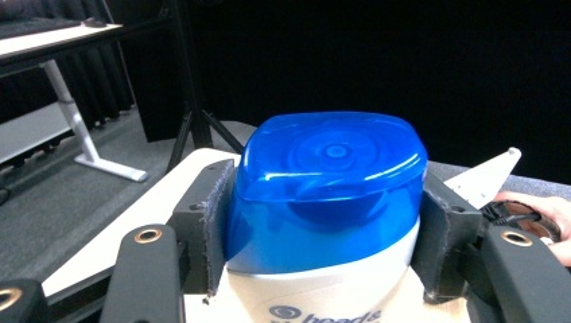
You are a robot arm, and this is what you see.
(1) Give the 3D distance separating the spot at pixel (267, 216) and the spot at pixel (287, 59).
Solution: 139 cm.
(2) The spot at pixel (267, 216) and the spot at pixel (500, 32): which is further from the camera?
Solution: The spot at pixel (500, 32).
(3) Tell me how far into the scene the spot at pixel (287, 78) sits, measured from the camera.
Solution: 143 cm.
